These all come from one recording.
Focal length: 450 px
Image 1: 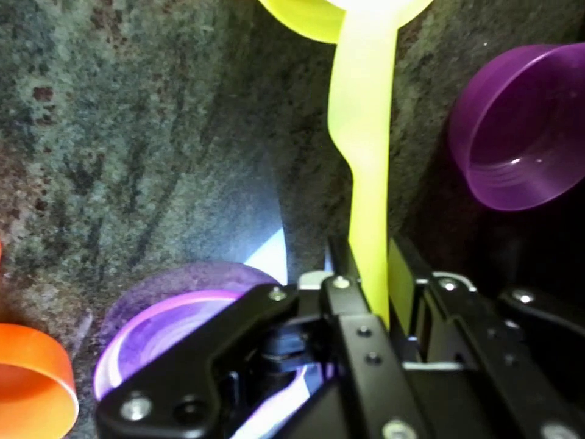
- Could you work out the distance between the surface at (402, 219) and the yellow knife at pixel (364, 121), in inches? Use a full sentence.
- The distance of the surface at (402, 219) from the yellow knife at pixel (364, 121) is about 9.3 inches.
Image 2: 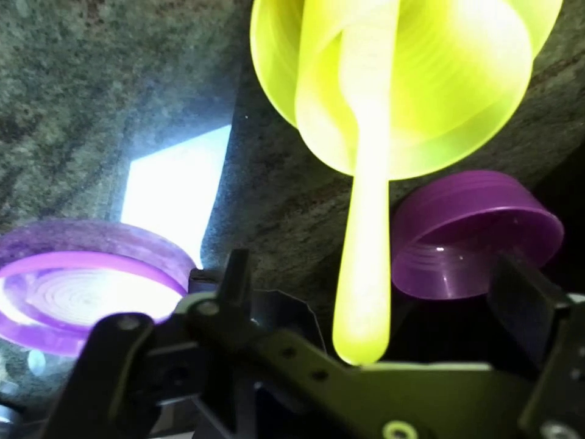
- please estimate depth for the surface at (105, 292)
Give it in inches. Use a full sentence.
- The distance between the lens and the surface at (105, 292) is 16.1 inches.
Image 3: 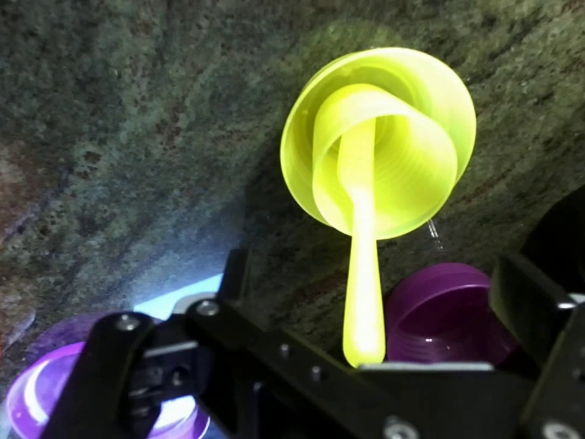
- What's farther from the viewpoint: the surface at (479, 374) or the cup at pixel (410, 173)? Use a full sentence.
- Of the two, the surface at (479, 374) and the cup at pixel (410, 173), the farther is the cup at pixel (410, 173).
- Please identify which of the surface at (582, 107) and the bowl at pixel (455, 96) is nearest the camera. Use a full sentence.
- For the surface at (582, 107) versus the bowl at pixel (455, 96), closer to the camera is the bowl at pixel (455, 96).
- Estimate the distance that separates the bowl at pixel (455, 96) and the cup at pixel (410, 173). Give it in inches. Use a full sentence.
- The bowl at pixel (455, 96) and the cup at pixel (410, 173) sit about 2.0 inches from each other.
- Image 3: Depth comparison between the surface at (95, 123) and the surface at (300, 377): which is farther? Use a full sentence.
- Between the surface at (95, 123) and the surface at (300, 377), the object deeper in the scene is the surface at (95, 123).
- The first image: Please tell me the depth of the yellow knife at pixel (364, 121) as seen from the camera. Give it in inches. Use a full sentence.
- From the lens, the yellow knife at pixel (364, 121) is about 6.1 inches away.
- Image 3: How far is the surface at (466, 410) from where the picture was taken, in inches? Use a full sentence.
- Along the camera's viewing axis, the surface at (466, 410) is 3.3 inches out.
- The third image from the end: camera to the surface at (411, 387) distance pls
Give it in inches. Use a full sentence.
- In camera coordinates, the surface at (411, 387) has a depth of 3.1 inches.
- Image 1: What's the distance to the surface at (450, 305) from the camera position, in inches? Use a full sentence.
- Relative to the camera, the surface at (450, 305) sits at a depth of 4.6 inches.
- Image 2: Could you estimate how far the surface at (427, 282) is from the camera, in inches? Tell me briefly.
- The depth of the surface at (427, 282) is 14.6 inches.
